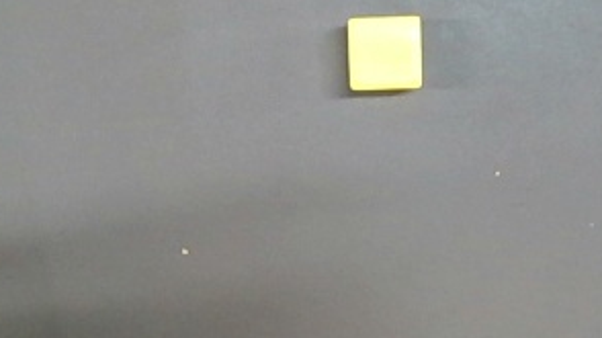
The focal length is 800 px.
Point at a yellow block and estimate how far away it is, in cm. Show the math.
Location: (381, 41)
Edges: (384, 17), (384, 91)
Size in pixels = 91 - 17 = 74 px
Real size ~ 5.0 cm
Depth = focal length * real size / size in pixels = 800 * 5.0 / 74 = 54.1 cm
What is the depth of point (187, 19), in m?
0.589
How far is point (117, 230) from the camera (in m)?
0.613
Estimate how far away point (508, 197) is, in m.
0.601
